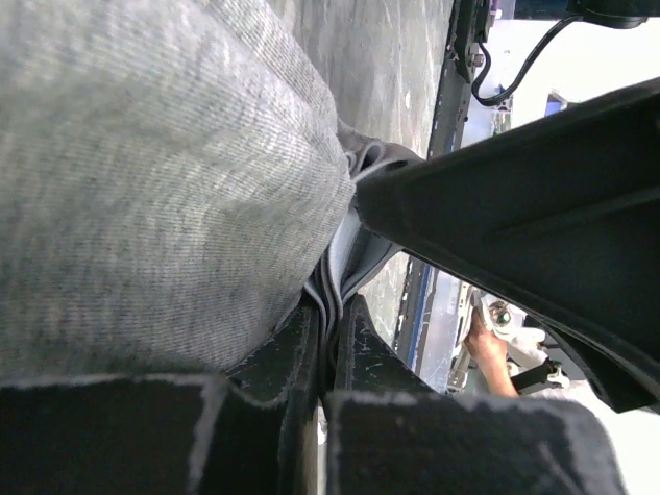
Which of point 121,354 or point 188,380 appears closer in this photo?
point 188,380

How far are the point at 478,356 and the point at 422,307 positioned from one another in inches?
31.73

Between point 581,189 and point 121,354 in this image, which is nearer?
point 121,354

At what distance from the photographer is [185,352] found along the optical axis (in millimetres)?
76

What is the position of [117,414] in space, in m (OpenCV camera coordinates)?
(-0.015, 0.012, 0.033)

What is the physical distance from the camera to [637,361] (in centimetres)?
9.4

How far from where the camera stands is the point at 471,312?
1.14 meters

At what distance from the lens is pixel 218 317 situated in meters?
0.08

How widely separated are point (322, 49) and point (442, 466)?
5.38 inches

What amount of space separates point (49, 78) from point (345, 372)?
62 mm

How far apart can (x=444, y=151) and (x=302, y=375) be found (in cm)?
31.5

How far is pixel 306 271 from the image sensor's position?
0.351 ft

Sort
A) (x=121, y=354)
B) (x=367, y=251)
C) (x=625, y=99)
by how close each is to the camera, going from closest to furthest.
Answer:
(x=121, y=354)
(x=625, y=99)
(x=367, y=251)

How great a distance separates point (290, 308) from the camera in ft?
0.37

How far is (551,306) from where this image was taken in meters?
0.10

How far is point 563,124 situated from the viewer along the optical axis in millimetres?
99

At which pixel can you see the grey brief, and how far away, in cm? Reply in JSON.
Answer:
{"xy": [104, 153], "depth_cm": 5.1}

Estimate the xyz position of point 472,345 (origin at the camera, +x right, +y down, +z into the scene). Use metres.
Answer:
(0.364, 0.249, 1.123)
